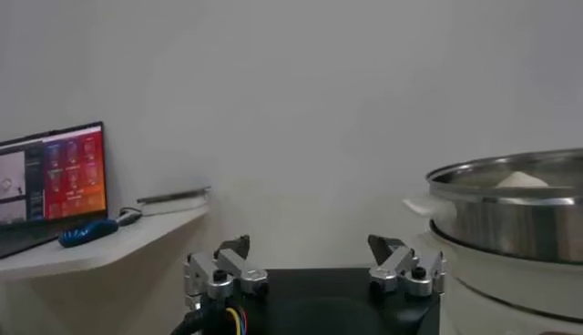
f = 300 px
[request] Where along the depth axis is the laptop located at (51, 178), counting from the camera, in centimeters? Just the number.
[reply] 72.5
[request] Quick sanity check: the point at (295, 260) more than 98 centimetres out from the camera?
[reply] no
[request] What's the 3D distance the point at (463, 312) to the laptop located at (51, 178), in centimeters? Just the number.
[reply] 89.4
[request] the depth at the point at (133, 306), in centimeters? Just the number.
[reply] 75.5
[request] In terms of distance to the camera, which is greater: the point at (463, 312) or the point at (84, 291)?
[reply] point at (84, 291)
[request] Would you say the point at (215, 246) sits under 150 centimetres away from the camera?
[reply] yes
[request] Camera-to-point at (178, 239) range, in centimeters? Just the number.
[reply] 73.0
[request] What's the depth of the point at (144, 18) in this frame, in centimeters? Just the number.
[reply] 70.6
